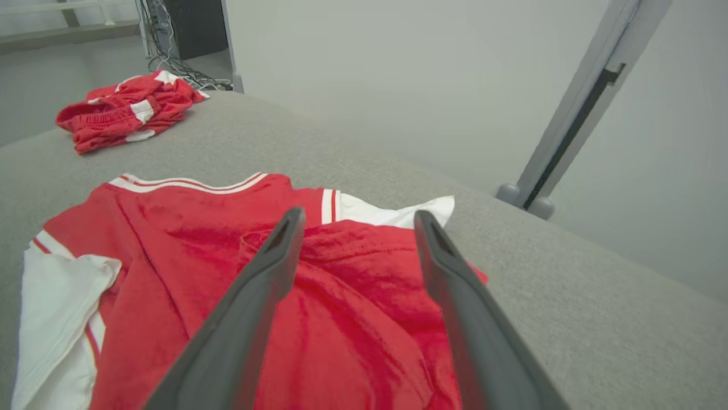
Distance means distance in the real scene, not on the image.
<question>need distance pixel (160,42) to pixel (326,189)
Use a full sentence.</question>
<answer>The vector from pixel (160,42) to pixel (326,189) has a length of 200.1 centimeters.</answer>
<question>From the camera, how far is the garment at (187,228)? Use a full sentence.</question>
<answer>The garment at (187,228) is at a depth of 21.3 centimeters.</answer>
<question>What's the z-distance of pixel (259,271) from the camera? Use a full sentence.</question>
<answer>In this image, the depth of pixel (259,271) is roughly 7.6 centimeters.</answer>
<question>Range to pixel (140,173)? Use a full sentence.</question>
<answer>The camera sees pixel (140,173) at a depth of 29.3 centimeters.</answer>
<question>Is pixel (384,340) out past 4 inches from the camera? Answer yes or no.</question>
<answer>Yes</answer>
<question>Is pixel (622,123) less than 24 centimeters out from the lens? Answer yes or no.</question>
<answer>No</answer>
